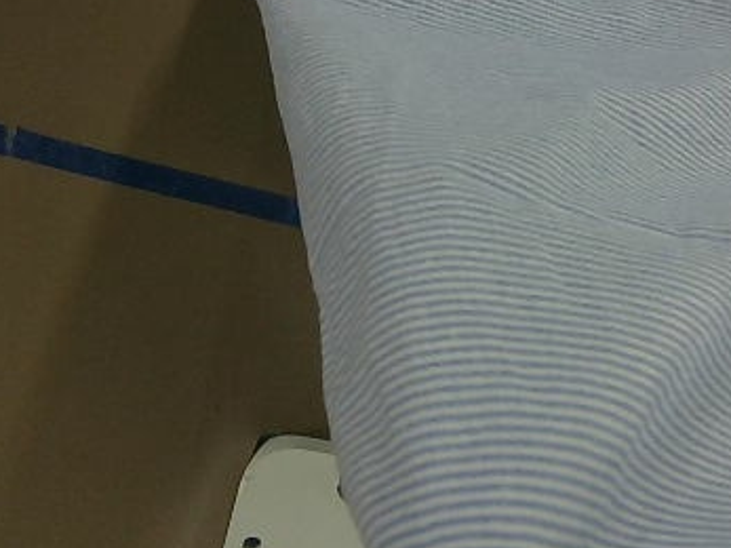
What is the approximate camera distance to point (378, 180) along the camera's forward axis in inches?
7.08

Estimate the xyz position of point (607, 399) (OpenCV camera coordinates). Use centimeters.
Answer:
(3.8, 2.0, 15.8)

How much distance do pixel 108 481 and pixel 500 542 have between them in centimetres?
26.0

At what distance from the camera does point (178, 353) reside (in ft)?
1.172

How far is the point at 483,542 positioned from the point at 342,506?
0.235 m

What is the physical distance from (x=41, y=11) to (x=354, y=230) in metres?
0.199

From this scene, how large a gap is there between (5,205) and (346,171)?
193 millimetres

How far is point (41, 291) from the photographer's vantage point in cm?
34.6

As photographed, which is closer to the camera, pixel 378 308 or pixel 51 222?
pixel 378 308

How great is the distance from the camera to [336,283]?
7.00 inches

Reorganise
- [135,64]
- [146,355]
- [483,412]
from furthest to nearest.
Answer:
[146,355]
[135,64]
[483,412]

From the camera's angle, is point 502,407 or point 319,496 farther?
point 319,496

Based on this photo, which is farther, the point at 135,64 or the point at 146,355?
the point at 146,355

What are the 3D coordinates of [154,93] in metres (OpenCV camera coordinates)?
(-0.073, -0.062, 0.335)

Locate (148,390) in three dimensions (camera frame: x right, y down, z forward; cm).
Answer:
(-7.9, 4.2, 35.9)

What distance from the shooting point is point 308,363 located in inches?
14.34

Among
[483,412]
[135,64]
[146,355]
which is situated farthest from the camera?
[146,355]

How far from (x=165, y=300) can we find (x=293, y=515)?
9.1 cm

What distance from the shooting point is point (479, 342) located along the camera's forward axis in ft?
0.513

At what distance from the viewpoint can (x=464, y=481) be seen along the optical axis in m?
0.140

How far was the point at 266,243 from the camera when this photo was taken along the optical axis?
1.155 feet

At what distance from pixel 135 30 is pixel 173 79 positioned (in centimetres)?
2.0

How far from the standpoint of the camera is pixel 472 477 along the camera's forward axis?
0.459 ft
